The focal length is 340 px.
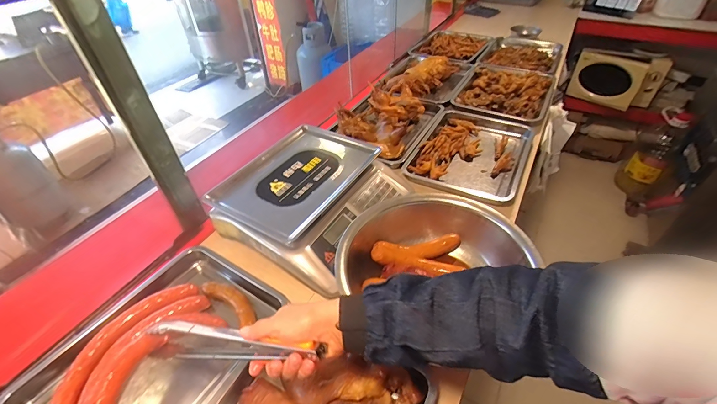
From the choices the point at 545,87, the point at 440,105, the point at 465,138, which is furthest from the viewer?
the point at 545,87

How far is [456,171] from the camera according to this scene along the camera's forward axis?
0.950 m

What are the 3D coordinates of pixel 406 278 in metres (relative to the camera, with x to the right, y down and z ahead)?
(0.056, 0.089, 0.399)

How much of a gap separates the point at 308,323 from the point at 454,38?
5.100 feet

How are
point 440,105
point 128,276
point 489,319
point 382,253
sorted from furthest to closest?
point 440,105 → point 128,276 → point 382,253 → point 489,319

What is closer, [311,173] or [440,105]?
[311,173]

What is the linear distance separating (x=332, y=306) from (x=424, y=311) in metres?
0.108

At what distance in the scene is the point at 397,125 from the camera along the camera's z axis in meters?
1.006

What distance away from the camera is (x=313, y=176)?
2.509 feet

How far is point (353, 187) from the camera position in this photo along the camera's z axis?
75.8 centimetres

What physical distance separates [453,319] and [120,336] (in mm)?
567

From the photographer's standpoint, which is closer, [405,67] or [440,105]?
[440,105]

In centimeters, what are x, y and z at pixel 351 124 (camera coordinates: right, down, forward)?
(-1.9, -22.6, 100.6)

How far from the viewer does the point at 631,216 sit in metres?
1.964

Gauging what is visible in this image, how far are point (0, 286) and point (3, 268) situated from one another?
9.7cm

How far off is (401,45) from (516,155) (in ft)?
2.485

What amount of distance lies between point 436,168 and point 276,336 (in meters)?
0.650

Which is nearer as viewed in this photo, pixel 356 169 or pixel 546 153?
pixel 356 169

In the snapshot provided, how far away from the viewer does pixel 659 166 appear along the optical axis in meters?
2.091

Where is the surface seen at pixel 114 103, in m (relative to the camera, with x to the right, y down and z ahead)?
(-0.401, -0.161, 0.561)

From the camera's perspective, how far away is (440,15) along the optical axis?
6.711 ft

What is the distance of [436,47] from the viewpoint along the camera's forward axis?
1.505 meters

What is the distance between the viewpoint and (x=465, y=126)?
107.1 centimetres
